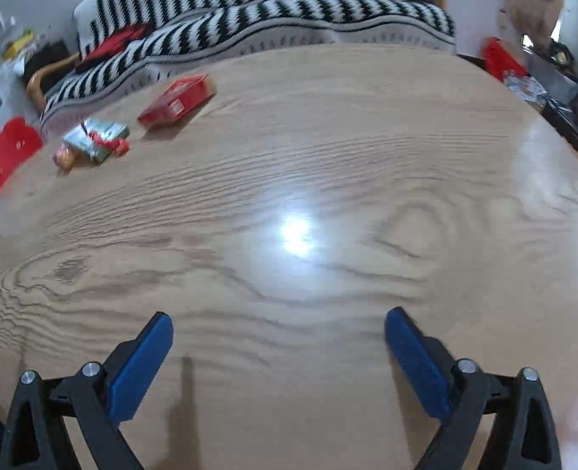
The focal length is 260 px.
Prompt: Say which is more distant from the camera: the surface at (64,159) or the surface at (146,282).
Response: The surface at (64,159)

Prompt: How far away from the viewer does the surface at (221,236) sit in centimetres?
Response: 16.6 cm

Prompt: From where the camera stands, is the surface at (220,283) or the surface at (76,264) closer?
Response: The surface at (220,283)

